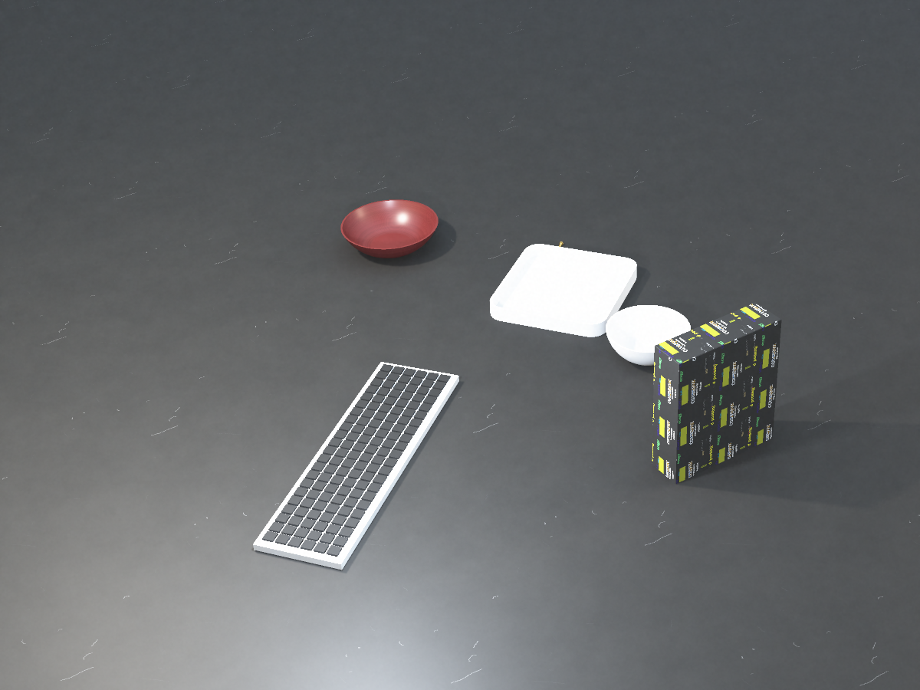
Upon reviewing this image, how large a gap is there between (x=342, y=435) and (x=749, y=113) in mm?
1242

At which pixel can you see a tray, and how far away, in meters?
[563,290], 2.469 meters

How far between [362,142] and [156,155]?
1.354 ft

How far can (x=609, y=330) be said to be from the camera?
2303mm

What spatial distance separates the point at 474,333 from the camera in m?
2.388

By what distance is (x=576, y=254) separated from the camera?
2.532 metres

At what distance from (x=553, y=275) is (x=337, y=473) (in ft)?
1.994

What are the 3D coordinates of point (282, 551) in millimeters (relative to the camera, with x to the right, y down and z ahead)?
(-236, 274, 1976)

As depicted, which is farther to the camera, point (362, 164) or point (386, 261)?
point (362, 164)

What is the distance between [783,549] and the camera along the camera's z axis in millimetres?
1938

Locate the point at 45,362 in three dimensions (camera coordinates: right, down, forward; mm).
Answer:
(-667, 28, 2393)

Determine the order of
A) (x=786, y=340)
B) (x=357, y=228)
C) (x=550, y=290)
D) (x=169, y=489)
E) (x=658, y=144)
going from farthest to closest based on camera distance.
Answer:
1. (x=658, y=144)
2. (x=357, y=228)
3. (x=550, y=290)
4. (x=786, y=340)
5. (x=169, y=489)

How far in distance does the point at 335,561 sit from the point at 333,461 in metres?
0.204

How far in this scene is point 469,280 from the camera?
2516mm

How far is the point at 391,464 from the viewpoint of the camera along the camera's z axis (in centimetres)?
210.1

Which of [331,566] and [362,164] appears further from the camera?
[362,164]

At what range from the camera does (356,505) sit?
6.673 ft

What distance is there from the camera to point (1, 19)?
360.7cm
